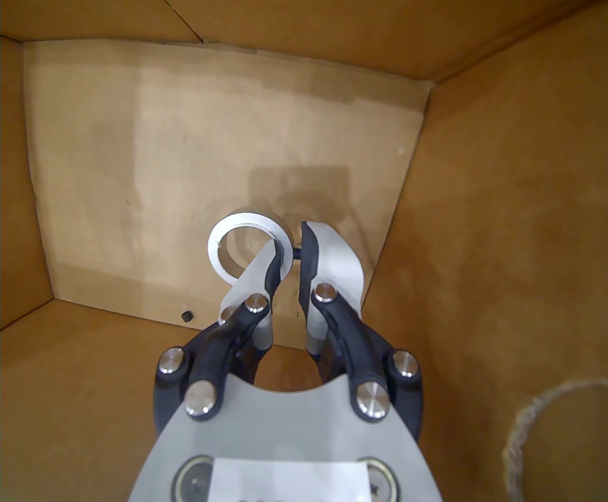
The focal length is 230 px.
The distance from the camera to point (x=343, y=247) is 10.7 centimetres.
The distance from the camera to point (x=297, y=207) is 16.2 centimetres.
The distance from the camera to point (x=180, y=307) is 19.9 centimetres.
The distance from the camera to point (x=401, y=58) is 11.0 centimetres.
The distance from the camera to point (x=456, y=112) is 10.7 centimetres.
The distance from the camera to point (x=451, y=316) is 8.6 centimetres.
